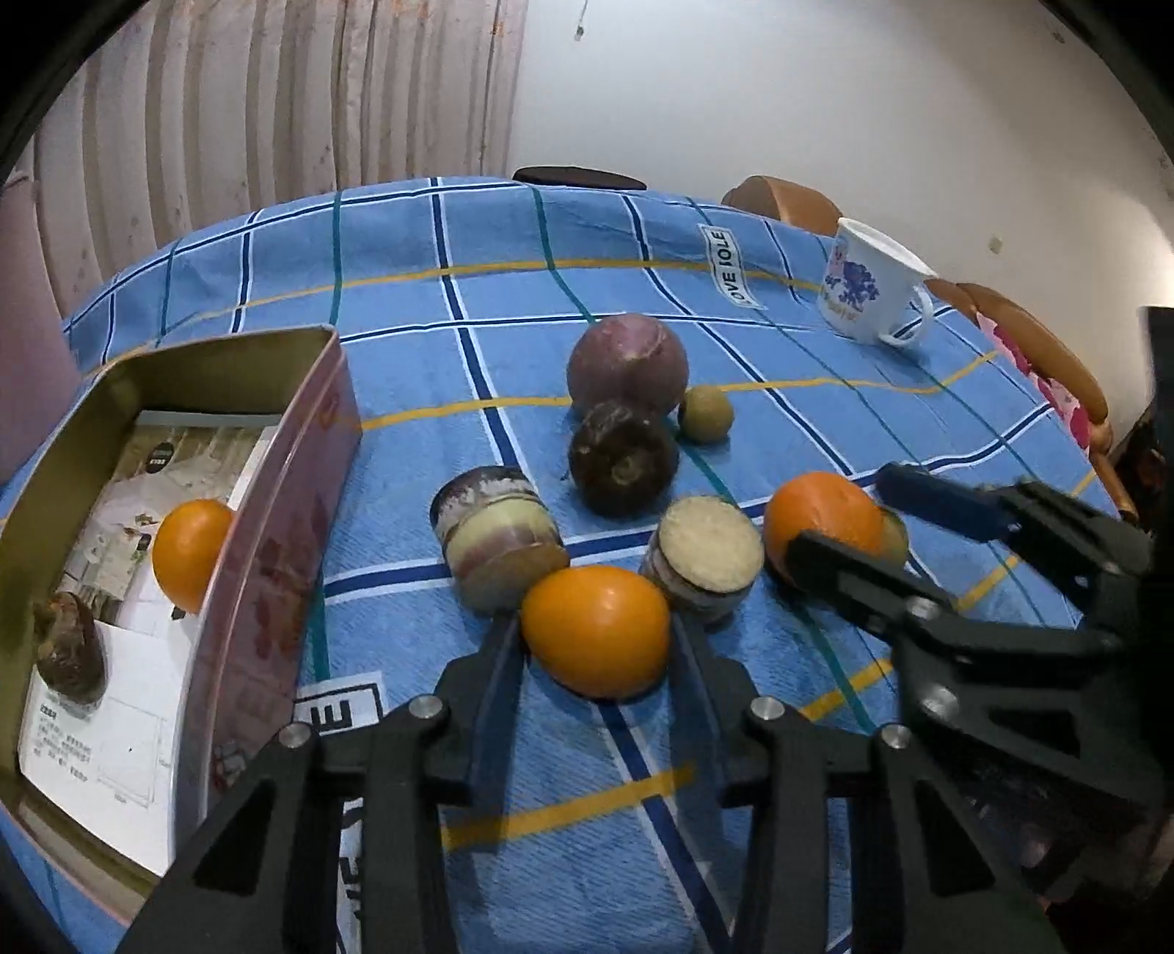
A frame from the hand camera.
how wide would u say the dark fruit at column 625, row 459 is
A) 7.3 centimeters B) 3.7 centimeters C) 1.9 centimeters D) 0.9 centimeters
B
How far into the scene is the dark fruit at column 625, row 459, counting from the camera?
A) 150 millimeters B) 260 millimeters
A
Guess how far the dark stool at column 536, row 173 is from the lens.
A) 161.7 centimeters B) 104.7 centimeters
A
